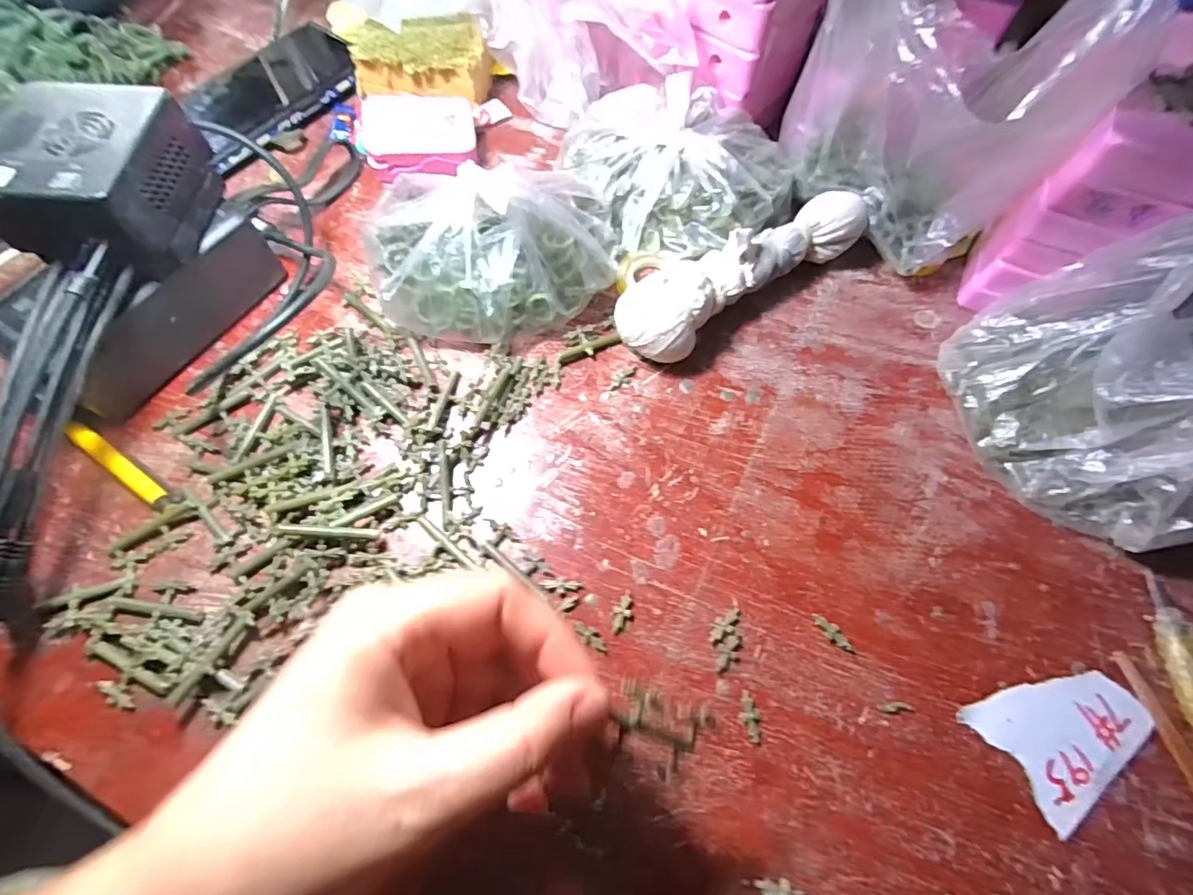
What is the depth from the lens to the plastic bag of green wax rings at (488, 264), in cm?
30.3
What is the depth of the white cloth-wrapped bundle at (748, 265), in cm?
31.3
